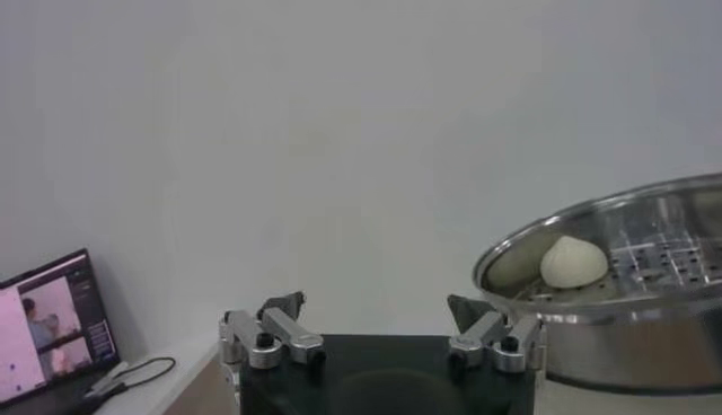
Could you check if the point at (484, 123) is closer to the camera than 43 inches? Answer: yep
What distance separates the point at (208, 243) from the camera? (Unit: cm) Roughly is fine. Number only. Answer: 73
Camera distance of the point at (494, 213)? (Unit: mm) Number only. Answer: 680
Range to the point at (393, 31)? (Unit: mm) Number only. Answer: 653
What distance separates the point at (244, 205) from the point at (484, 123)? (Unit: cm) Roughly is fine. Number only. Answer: 47
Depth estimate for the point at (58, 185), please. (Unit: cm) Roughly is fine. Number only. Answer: 74
